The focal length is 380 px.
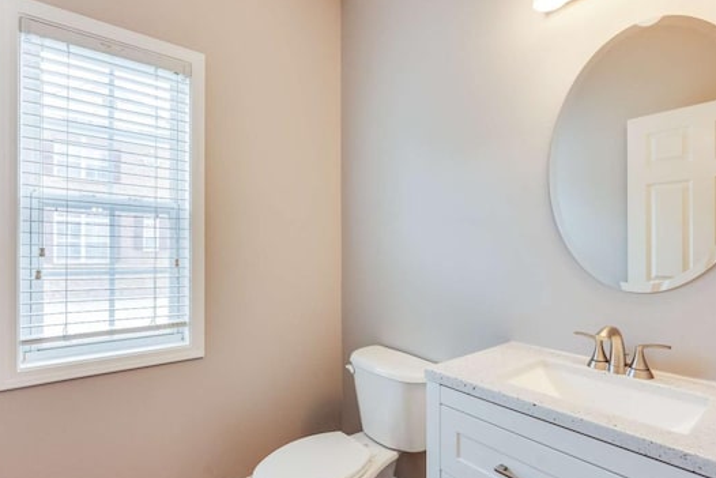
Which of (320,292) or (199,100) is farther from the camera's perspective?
(320,292)

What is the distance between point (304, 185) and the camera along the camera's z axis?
6.88ft

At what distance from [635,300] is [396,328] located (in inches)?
40.5

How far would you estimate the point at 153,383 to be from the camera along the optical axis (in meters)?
1.64

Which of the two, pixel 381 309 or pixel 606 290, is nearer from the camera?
pixel 606 290

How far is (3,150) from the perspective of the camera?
54.1 inches

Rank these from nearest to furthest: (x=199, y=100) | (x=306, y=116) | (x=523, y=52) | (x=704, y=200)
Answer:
(x=704, y=200) → (x=523, y=52) → (x=199, y=100) → (x=306, y=116)

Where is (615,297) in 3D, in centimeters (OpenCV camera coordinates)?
(77, 18, 109)

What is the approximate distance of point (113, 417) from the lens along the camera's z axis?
1550mm

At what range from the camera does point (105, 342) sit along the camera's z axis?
156cm

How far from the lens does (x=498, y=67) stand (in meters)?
1.42

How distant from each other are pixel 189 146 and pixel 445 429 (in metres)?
1.54

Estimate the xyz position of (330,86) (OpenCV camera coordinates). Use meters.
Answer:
(-0.15, -0.86, 2.22)

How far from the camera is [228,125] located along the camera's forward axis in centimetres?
185

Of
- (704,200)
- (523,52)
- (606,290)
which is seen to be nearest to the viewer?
(704,200)

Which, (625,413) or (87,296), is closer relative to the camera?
(625,413)

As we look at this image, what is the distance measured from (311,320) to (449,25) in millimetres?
1573

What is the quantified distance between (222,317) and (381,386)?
2.69 ft

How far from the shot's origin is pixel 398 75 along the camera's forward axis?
1.85 meters

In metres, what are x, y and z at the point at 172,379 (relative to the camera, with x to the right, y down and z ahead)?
(-0.81, 0.62, 1.68)

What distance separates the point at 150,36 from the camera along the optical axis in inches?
66.1

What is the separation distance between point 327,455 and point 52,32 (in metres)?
1.88

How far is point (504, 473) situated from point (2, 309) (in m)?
1.67
